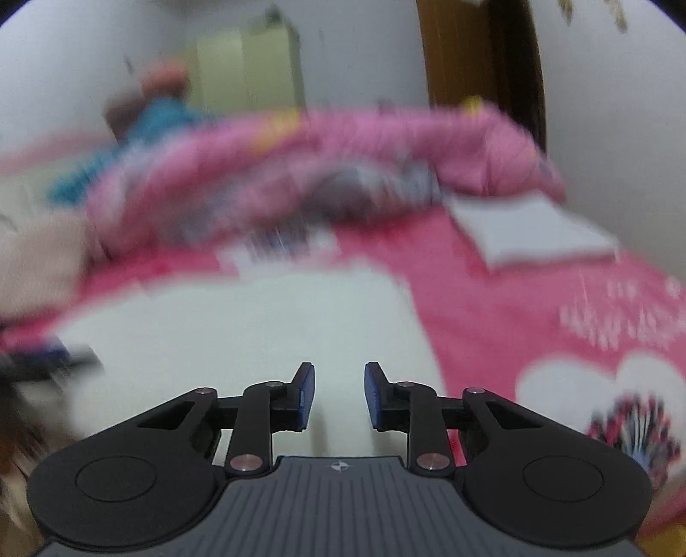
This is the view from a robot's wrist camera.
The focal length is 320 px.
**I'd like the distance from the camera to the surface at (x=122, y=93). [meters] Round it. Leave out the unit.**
1.46

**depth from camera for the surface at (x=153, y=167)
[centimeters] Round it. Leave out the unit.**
60

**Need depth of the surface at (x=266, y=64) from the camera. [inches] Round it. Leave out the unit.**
74

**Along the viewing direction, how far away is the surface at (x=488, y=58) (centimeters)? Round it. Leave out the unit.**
192

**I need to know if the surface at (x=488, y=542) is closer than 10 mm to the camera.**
No.

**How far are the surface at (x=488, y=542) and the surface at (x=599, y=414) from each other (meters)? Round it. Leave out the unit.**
0.22

